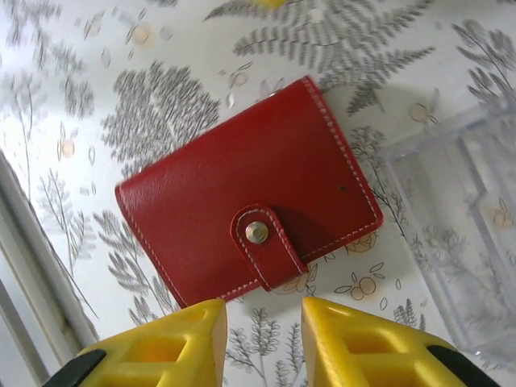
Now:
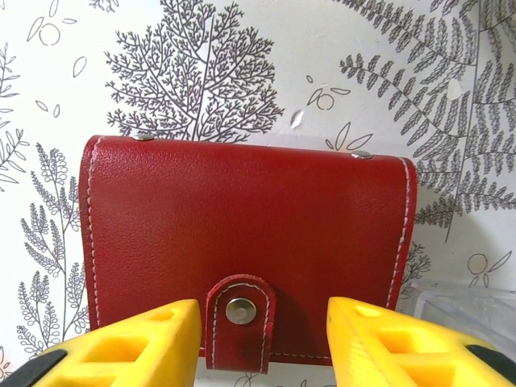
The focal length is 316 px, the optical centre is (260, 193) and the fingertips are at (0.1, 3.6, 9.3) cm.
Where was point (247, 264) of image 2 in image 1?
[242, 200]
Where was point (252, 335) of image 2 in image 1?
[276, 246]
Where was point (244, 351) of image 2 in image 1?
[280, 262]
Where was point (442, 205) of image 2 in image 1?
[362, 90]
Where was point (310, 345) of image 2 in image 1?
[325, 234]
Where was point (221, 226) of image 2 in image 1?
[213, 187]
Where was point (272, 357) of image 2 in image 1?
[306, 259]
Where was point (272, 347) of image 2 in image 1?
[300, 250]
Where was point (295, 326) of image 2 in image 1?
[303, 225]
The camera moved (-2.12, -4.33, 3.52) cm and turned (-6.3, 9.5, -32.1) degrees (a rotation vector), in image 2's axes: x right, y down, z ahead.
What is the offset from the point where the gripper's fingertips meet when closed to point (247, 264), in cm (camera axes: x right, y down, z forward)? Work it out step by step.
Same point in image 1: (242, 200)
Lens distortion: small
Without the rotation = (242, 200) rotated by (6.3, -9.5, 32.1) degrees = (200, 141)
Shift in y = 141 − 264 = -123 px
Pixels from centre = 141 − 193 = -52 px
Depth = (focal length × move down − pixels from centre × move ahead) / shift = (316 × (-4.33) − (-52) × 3.52) / (-123) = (-1368.28 − (-183.04)) / (-123) = -1185.24 / (-123) = 9.6 cm
Right of the camera = (x − centre x) × depth / focal length = (247 − 260) × 9.6 / 316 = -0.4 cm
Down from the camera = (y − centre y) × depth / focal length = (264 − 193) × 9.6 / 316 = 2.2 cm
From the fingertips = (right, down, depth) − fingertips = (-0.4, 2.2, 9.6) − (0.1, 3.6, 9.3) = (-0.5, -1.4, 0.3) cm
Is that point where the fingertips would close? maybe
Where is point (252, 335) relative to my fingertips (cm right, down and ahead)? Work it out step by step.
Same point in image 1: (276, 246)
Lens distortion: small
Without the rotation = (276, 246) rotated by (6.3, -9.5, 32.1) degrees = (205, 199)
Shift in y = 199 − 335 = -136 px
Pixels from centre = 199 − 193 = 6 px
Depth = (focal length × move down − pixels from centre × move ahead) / shift = (316 × (-4.33) − 6 × 3.52) / (-136) = (-1368.28 − 21.12) / (-136) = -1389.4 / (-136) = 10.2 cm
Right of the camera = (x − centre x) × depth / focal length = (252 − 260) × 10.2 / 316 = -0.3 cm
Down from the camera = (y − centre y) × depth / focal length = (335 − 193) × 10.2 / 316 = 4.6 cm
From the fingertips = (right, down, depth) − fingertips = (-0.3, 4.6, 10.2) − (0.1, 3.6, 9.3) = (-0.4, 1.0, 0.9) cm
Is that point where the fingertips would close? maybe
